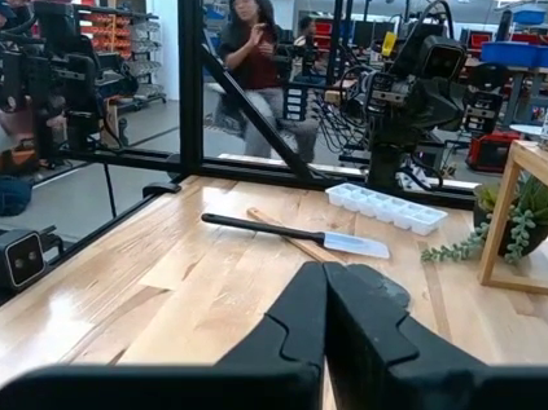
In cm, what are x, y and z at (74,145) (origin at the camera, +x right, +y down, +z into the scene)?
(-39.6, -11.8, 85.1)

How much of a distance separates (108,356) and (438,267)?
15.10 inches

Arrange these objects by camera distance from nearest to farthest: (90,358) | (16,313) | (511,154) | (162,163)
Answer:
(90,358)
(16,313)
(511,154)
(162,163)

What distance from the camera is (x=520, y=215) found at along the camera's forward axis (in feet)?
1.709

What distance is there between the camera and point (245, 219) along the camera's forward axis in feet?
2.050

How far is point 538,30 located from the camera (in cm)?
396.2

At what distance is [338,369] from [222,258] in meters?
0.431

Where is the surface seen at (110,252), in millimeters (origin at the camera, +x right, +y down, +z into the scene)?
(-194, 57, 506)

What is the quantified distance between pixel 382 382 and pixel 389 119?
2.209ft

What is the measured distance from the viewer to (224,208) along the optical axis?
2.158ft

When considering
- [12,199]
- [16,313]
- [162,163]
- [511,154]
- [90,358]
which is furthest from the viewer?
[12,199]

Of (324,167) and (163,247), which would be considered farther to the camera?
(324,167)

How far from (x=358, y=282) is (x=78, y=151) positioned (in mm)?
870

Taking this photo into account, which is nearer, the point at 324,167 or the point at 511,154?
the point at 511,154

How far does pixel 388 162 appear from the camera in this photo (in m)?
0.731

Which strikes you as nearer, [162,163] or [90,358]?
[90,358]

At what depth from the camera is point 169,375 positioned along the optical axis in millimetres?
37

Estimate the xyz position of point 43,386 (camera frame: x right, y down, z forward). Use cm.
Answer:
(-1.9, 1.5, 3.5)

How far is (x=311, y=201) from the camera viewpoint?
71.3 centimetres

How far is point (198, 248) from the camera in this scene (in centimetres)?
52.6

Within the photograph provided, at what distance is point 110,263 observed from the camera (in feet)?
1.586

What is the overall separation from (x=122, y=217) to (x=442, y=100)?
0.460 m

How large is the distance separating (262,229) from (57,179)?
2.972 metres
